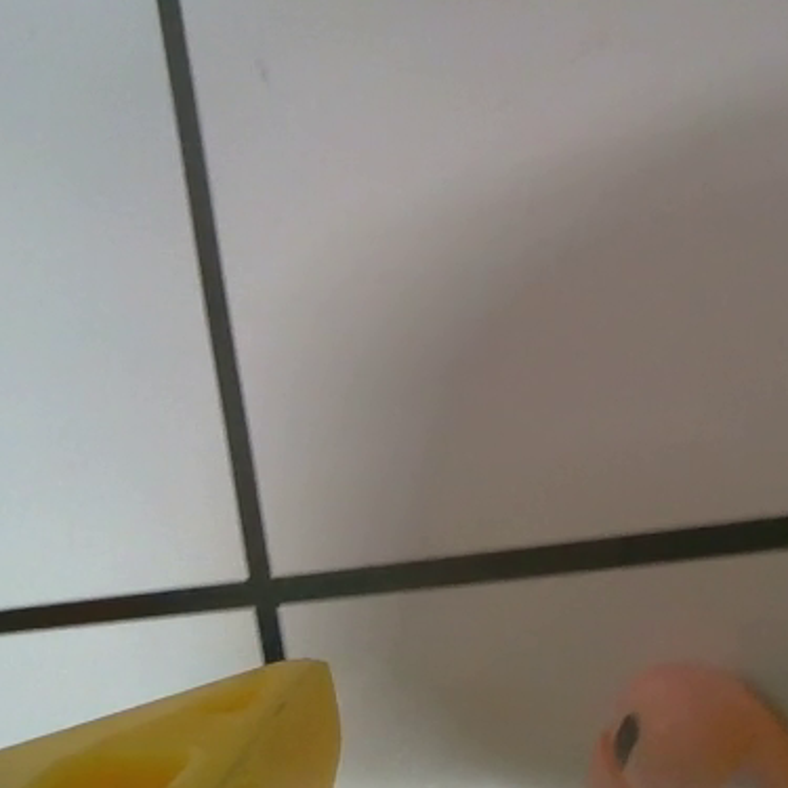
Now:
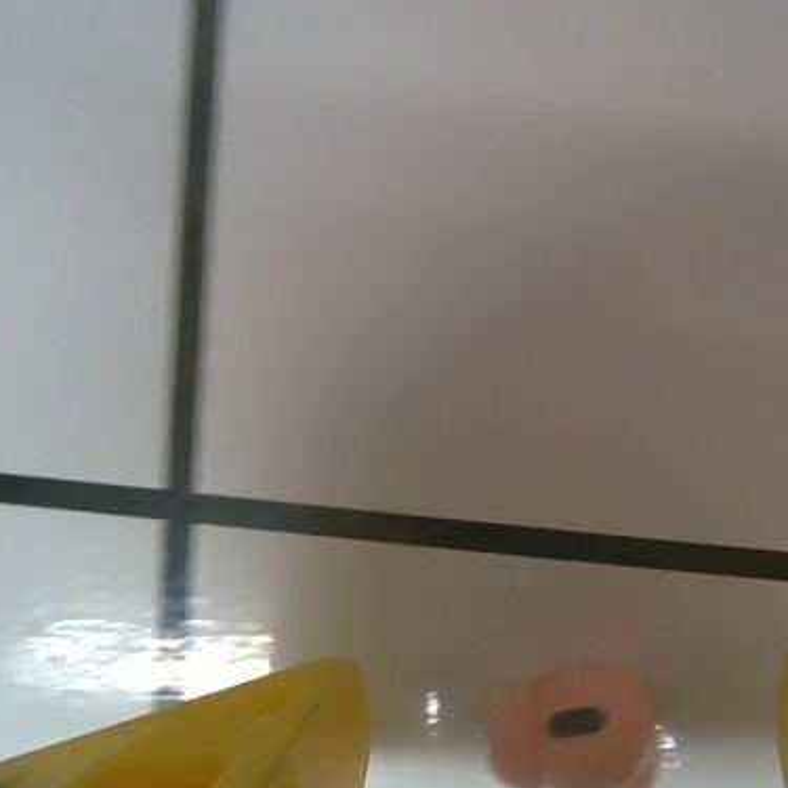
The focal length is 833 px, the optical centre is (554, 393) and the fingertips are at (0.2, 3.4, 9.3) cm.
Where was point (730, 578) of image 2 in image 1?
out of view
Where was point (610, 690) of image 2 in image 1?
[660, 690]
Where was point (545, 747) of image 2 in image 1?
[626, 763]
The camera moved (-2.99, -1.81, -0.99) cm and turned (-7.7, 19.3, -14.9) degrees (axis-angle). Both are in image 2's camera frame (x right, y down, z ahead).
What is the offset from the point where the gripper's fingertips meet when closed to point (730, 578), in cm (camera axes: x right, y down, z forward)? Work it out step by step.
In image 1: out of view, so can't triangulate
Depth ≈ 10.8 cm
Right of the camera = (x - centre x) * depth / focal length = (730 - 554) * 10.8 / 833 = 2.3 cm
Down from the camera = (y - centre y) * depth / focal length = (578 - 393) * 10.8 / 833 = 2.4 cm
Offset = (right, down, depth) - fingertips = (2.3, 2.4, 10.8) - (0.2, 3.4, 9.3) = (2.1, -1.0, 1.5) cm
Between the fingers? no
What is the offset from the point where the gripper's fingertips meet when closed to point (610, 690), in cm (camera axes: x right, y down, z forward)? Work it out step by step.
In image 1: (660, 690)
Lens distortion: small
Corrected for the turn = (660, 690) rotated by (7.7, -19.3, 14.9) degrees = (315, 556)
Shift in x = 315 - 610 = -295 px
Pixels from centre = 315 - 554 = -239 px
Depth = (focal length * move right - pixels from centre * move ahead) / shift = (833 * (-2.99) - (-239) * (-0.99)) / (-295) = (-2490.67 - 236.61) / (-295) = -2727.28 / (-295) = 9.2 cm
Right of the camera = (x - centre x) * depth / focal length = (610 - 554) * 9.2 / 833 = 0.6 cm
Down from the camera = (y - centre y) * depth / focal length = (690 - 393) * 9.2 / 833 = 3.3 cm
Offset = (right, down, depth) - fingertips = (0.6, 3.3, 9.2) - (0.2, 3.4, 9.3) = (0.4, -0.1, -0.1) cm
Between the fingers? yes
